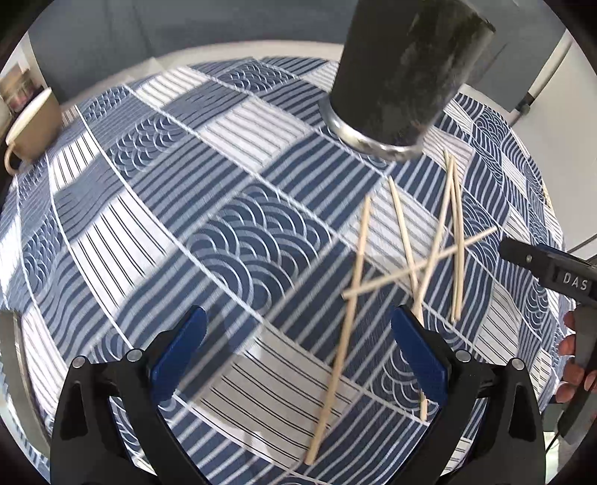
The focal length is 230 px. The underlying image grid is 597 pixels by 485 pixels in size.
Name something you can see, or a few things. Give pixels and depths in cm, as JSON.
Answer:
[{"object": "dark holder", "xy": [403, 71], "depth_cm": 11.9}]

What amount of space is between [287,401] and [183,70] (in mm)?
372

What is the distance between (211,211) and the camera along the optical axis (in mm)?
146

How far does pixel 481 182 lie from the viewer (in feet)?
0.683

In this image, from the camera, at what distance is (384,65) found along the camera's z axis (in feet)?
0.405

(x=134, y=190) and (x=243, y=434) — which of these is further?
(x=134, y=190)

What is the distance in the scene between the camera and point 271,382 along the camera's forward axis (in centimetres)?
11.3

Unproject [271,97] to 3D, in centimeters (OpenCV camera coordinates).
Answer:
(-2.9, -15.2, 20.1)

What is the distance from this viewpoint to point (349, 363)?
12.3cm

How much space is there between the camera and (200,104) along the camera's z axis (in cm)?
18.7

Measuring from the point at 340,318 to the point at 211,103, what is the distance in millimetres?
228

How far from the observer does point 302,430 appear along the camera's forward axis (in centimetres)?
10.3

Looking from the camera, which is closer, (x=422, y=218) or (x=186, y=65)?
(x=422, y=218)

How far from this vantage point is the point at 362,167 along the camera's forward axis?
0.179 meters

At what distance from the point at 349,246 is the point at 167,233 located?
0.406ft

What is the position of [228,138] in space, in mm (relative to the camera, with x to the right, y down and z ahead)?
(-59, -89, 172)

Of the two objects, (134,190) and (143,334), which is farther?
(134,190)

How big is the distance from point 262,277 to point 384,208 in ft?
0.344
